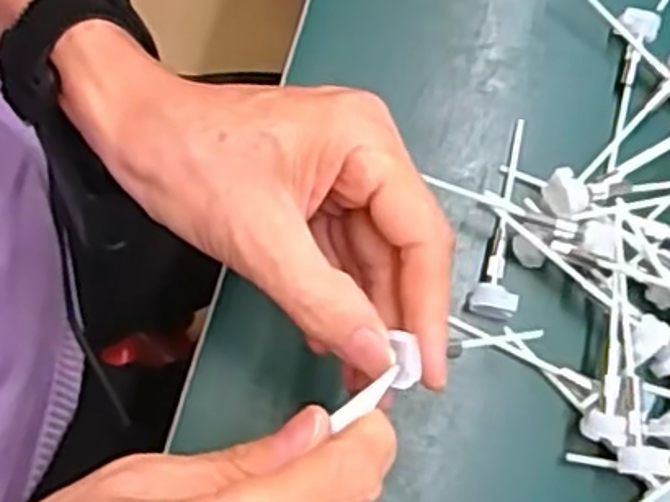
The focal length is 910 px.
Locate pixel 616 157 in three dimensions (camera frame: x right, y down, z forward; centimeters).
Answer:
(12.3, -4.1, 40.1)

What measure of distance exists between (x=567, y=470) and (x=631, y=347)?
0.055m

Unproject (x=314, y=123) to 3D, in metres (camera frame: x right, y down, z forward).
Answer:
(-0.006, -0.038, 0.267)

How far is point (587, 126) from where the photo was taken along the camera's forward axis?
0.405 meters

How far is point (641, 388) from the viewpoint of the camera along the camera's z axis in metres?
0.359

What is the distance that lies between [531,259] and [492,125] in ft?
0.212

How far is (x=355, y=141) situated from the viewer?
267 mm

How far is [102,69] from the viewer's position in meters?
0.283

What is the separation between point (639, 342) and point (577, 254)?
0.040 metres

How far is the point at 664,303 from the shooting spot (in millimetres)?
383

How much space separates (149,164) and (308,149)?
0.048m

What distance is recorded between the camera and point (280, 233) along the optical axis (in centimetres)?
26.9

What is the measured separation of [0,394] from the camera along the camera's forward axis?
1.367 feet

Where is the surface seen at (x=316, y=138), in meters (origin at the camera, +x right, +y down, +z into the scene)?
(-0.006, -0.033, 0.266)

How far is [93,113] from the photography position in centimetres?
27.9

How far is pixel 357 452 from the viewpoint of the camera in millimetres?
258

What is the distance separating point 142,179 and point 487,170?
0.578ft
